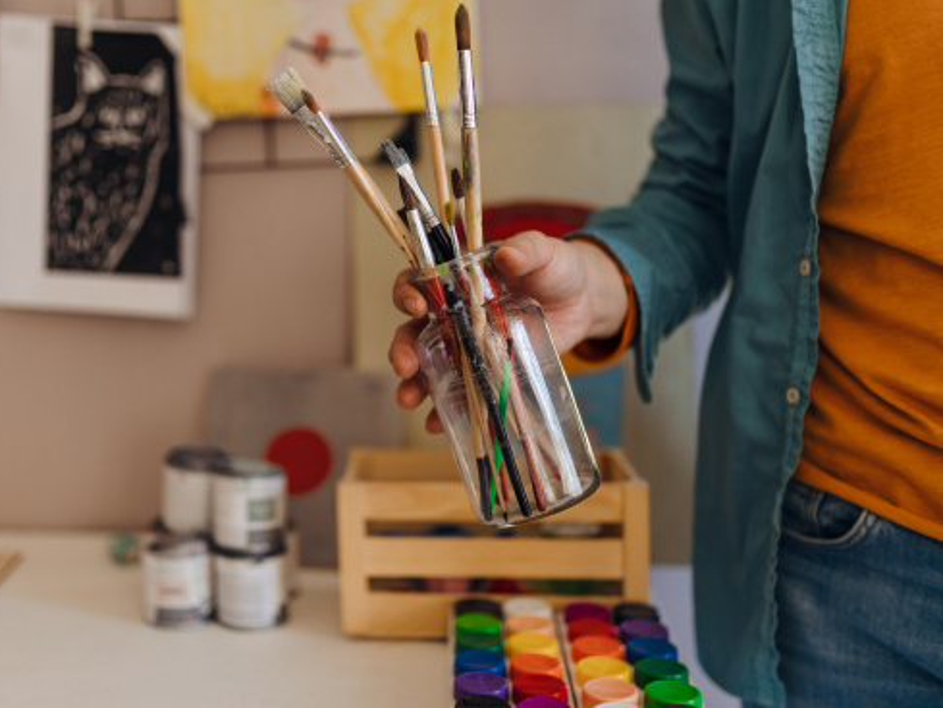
Would you say the glass jar @ (x=502, y=394) is wider than 2 inches? yep
How long is the glass jar @ (x=502, y=394) physically? Tell me briefly. Measured along its longest side, the glass jar @ (x=502, y=394) is about 5.8 inches.
Give me a length estimate for the paintbrush @ (x=467, y=382). Tell me briefly. In the real world, the longest dimension of the paintbrush @ (x=467, y=382) is about 7.5 inches.
Quick one: depth of the paintbrush @ (x=467, y=382)? Tell me briefly. In camera coordinates, the paintbrush @ (x=467, y=382) has a depth of 33.4 inches.
Tell me how far it is between the paintbrush @ (x=467, y=382) and the glass jar @ (x=502, y=394). Tell me briefly. The paintbrush @ (x=467, y=382) and the glass jar @ (x=502, y=394) are 0.8 inches apart.
